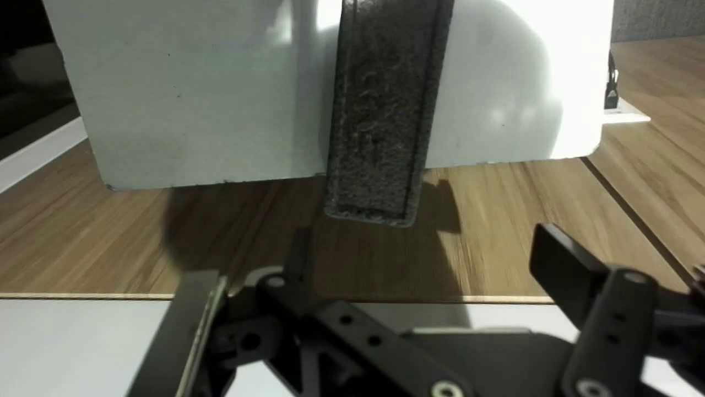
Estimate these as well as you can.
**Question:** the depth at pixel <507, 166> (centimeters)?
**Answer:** 56.4

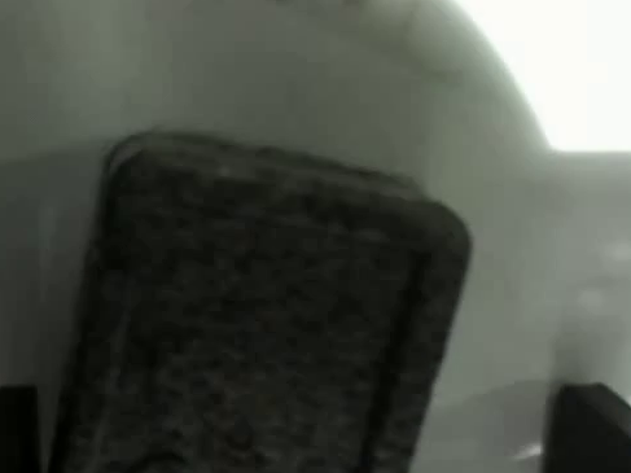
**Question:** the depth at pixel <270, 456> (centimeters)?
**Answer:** 14.7

